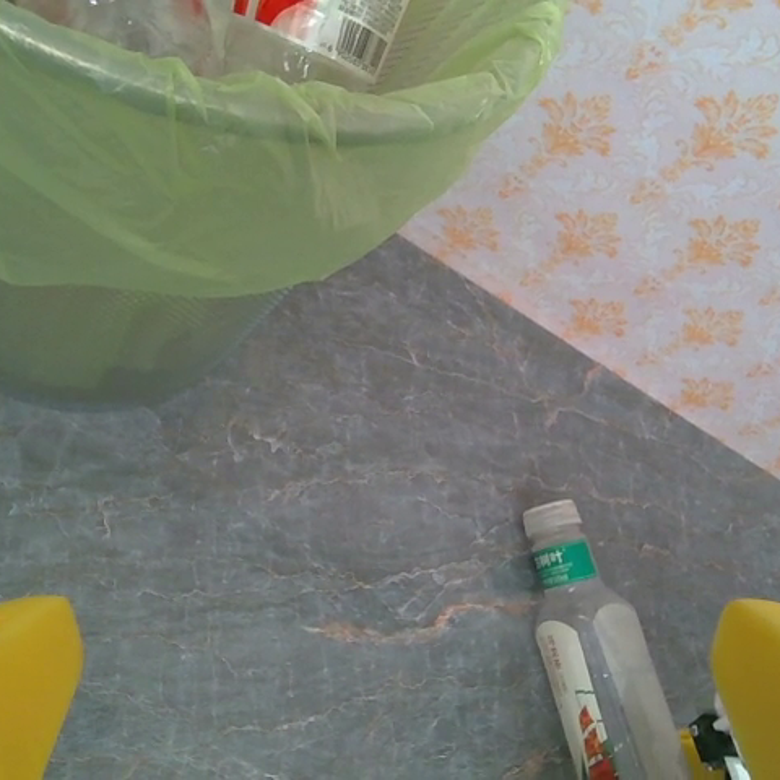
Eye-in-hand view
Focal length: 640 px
The alignment correction needed for the bin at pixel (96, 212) in the end effector's frame is 3.0 in to the left and 1.7 in up.
The up/down move of the end effector in its own frame that lines it up with the labelled bottle at pixel (616, 722) is 11.4 in down.
Measured along the approach axis, the fingertips are short of the labelled bottle at pixel (616, 722) by 7.9 in.
Measured left/right from the fingertips, the labelled bottle at pixel (616, 722) sits 5.5 in to the right.
Looking down the gripper's axis, the fingertips are behind the bin by 3.7 in.
